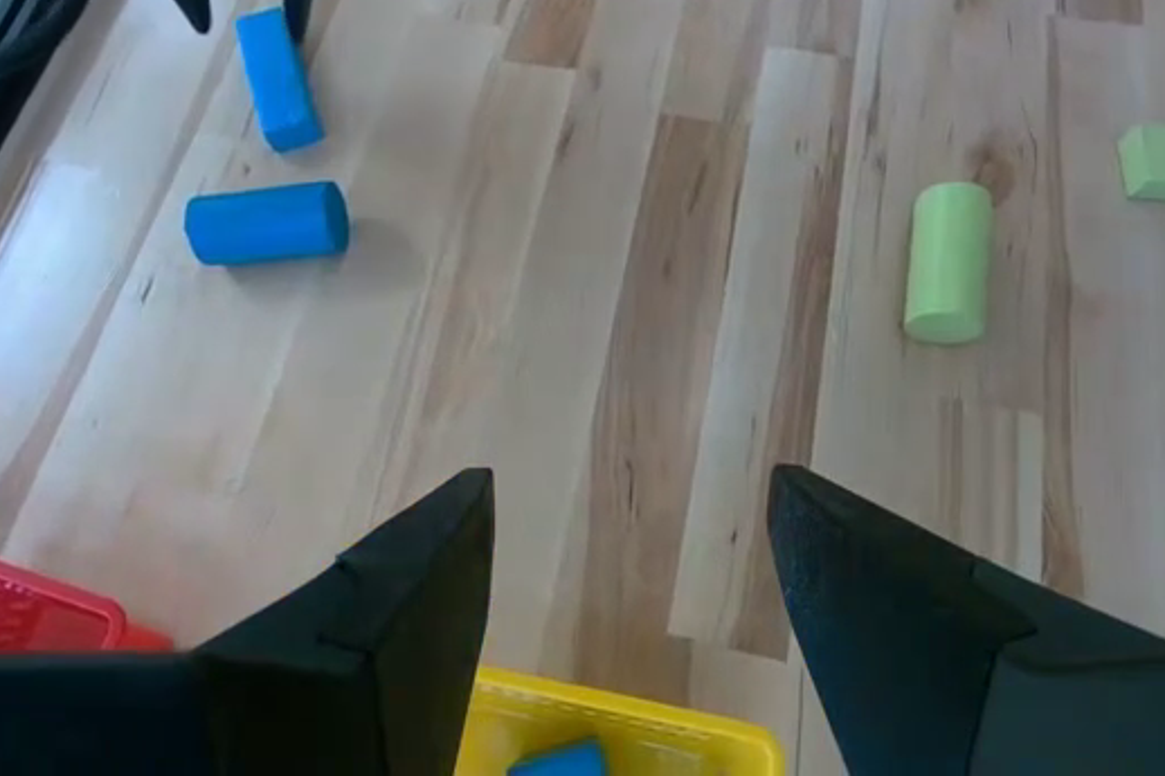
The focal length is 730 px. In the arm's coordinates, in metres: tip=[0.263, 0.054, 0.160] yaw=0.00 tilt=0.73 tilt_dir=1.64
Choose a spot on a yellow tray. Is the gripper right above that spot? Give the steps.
Yellow tray: pixel (624, 741)
Going straight down, the gripper lands at: (630, 601)
Offset right in the picture ≈ -0.003 m
Offset up in the picture ≈ -0.047 m
Picture right, in the arm's axes = (cos(yaw), sin(yaw)) = (cos(0.00), sin(0.00)) = (1.000, 0.000)
Picture up, in the arm's axes = (-sin(yaw), cos(yaw)) = (0.000, 1.000)
Move = offset right · picture right + offset up · picture up = -0.003 · (1.000, 0.000) + (-0.047) · (0.000, 1.000) = (-0.003, -0.047) m
New position = tip + move = (0.263, 0.054) + (-0.003, -0.047) = (0.260, 0.007) m
Distance to move = √((-0.003)² + (-0.047)²) = 0.047 m
Lined up (within 0.02 m)? 0.047 ≥ 0.02, so no
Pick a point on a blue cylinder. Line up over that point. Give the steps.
Blue cylinder: pixel (271, 223)
Going straight down, the gripper lands at: (630, 601)
Offset right in the picture ≈ -0.148 m
Offset up in the picture ≈ 0.152 m
Picture right, in the arm's axes = (cos(yaw), sin(yaw)) = (cos(0.00), sin(0.00)) = (1.000, 0.000)
Picture up, in the arm's axes = (-sin(yaw), cos(yaw)) = (0.000, 1.000)
Move = offset right · picture right + offset up · picture up = -0.148 · (1.000, 0.000) + 0.152 · (0.000, 1.000) = (-0.148, 0.152) m
New position = tip + move = (0.263, 0.054) + (-0.148, 0.152) = (0.115, 0.206) m
Distance to move = √((-0.148)² + 0.152²) = 0.212 m
Already lined up (within 0.02 m)? 0.212 ≥ 0.02, so no
